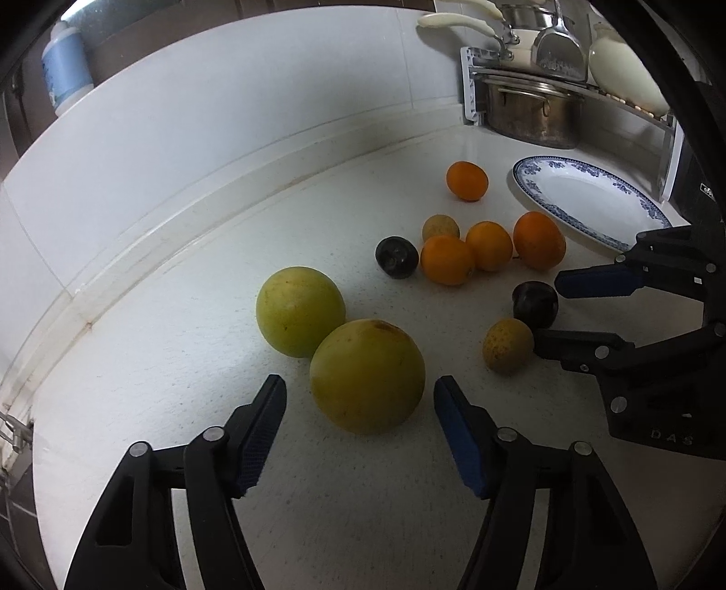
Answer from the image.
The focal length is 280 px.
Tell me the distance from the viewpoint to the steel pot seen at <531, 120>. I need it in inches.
approximately 12.2 in
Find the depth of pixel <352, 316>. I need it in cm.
approximately 16.8 cm
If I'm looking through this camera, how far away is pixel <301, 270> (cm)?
approximately 13.9 cm
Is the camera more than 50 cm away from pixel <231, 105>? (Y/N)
N
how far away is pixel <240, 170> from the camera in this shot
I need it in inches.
approximately 11.1 in
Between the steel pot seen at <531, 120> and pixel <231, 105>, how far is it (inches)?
approximately 17.1 in
